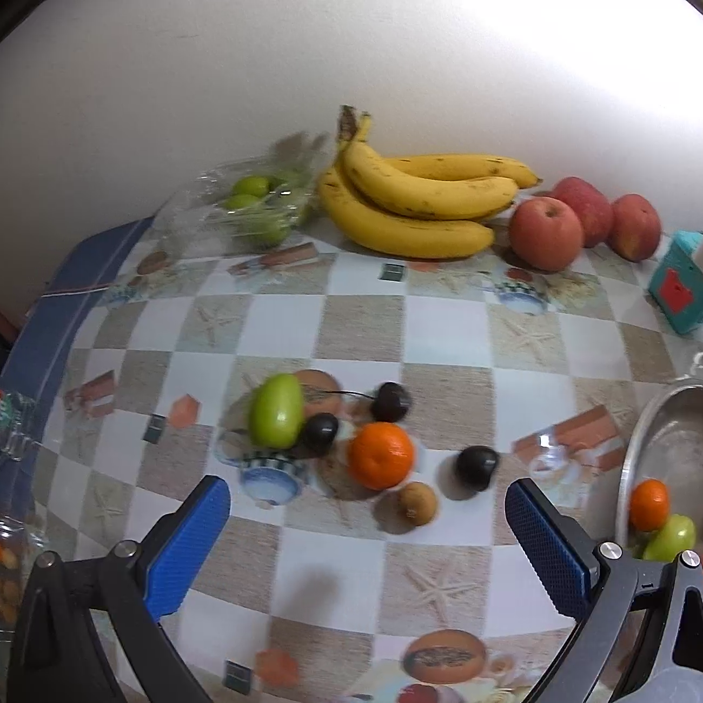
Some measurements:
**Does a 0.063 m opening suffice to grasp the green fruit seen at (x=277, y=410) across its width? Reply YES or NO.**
YES

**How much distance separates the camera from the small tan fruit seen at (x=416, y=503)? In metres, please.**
I'd say 0.174 m.

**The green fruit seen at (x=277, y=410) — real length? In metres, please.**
Probably 0.049 m.

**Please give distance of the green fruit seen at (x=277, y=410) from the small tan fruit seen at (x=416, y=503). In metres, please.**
My estimate is 0.100 m.

